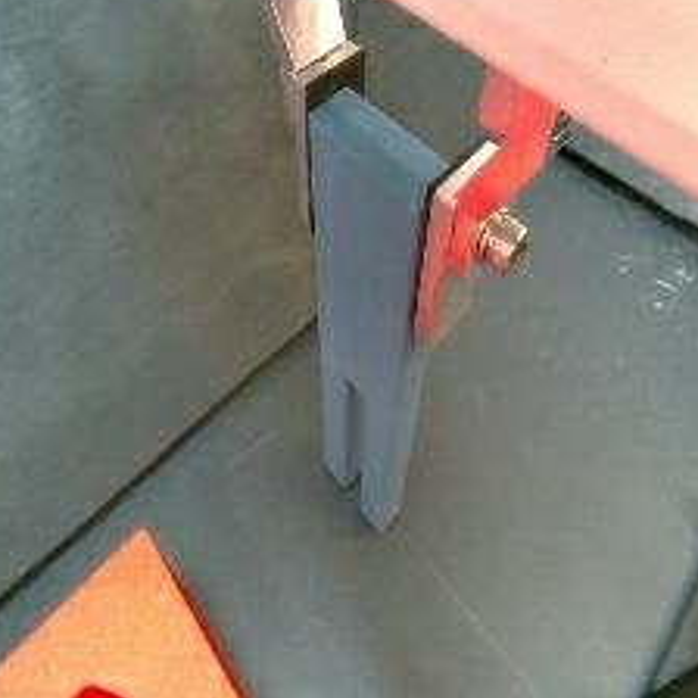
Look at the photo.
The spot at pixel [506, 225] or the spot at pixel [646, 415]: which one is farther away from the camera? Reply in plain English.
=> That's the spot at pixel [646, 415].
So how far away from us is the spot at pixel [17, 278] in this picture? Reply in plain English.
=> The depth is 21.9cm.
camera to the spot at pixel [359, 683] distance pls
Reply in plain English.
=> It's 20.2cm away.
Give the depth of the spot at pixel [696, 655] relative to the camera. Reply in plain English.
=> The spot at pixel [696, 655] sits about 19.6cm away.
does the spot at pixel [366, 493] sit further than 10cm away from the lens
=> yes
What is the depth value of the spot at pixel [328, 537]? Reply in plain English.
=> Roughly 23.3cm.
The spot at pixel [646, 415] from the spot at pixel [366, 493], distance? Reply in plain English.
=> Estimated: 15.8cm.
